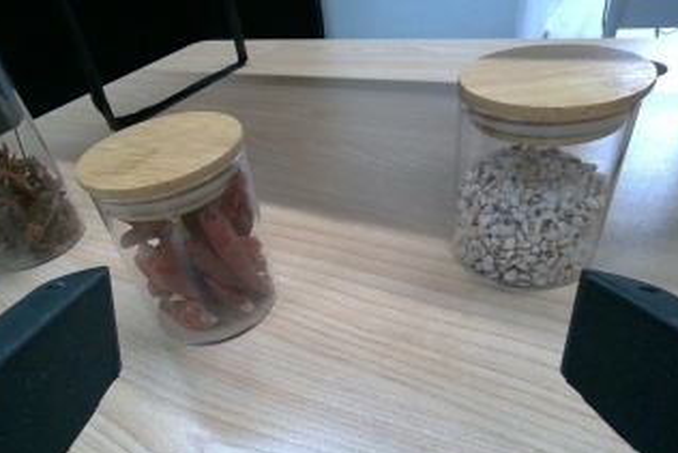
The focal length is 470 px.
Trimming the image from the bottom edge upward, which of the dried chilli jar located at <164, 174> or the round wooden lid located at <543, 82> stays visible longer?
The round wooden lid.
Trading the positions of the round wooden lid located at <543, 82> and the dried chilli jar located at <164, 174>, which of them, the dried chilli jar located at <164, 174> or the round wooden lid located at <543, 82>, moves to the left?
The round wooden lid.
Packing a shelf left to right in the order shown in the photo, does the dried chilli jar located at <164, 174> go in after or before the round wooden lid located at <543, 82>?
Before.
